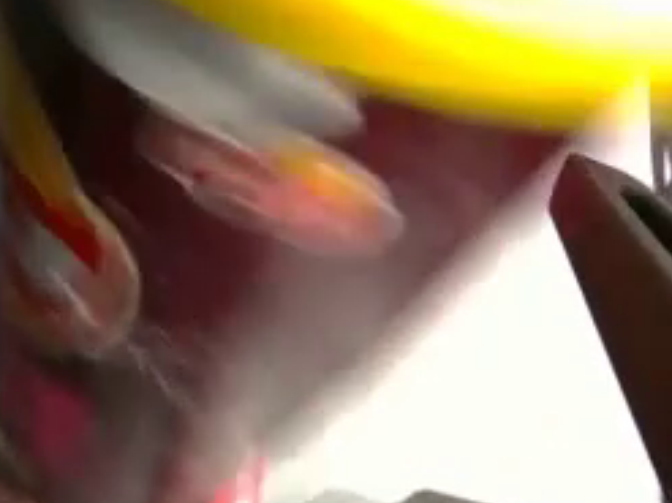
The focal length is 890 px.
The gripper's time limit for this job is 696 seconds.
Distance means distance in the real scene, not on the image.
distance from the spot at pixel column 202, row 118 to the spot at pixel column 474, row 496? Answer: 1062mm
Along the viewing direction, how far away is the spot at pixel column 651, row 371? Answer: 113mm
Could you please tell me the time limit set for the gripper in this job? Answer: The time limit for this job is 696 seconds.
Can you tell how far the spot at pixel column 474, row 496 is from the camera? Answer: 1093mm
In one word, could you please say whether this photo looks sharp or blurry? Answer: Blurry
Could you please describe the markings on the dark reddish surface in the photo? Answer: It has smeared patches of white, pink, orange and yellow on it.
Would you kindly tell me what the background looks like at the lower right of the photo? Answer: It is a bright, almost plain white area.
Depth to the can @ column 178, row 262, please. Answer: 104mm
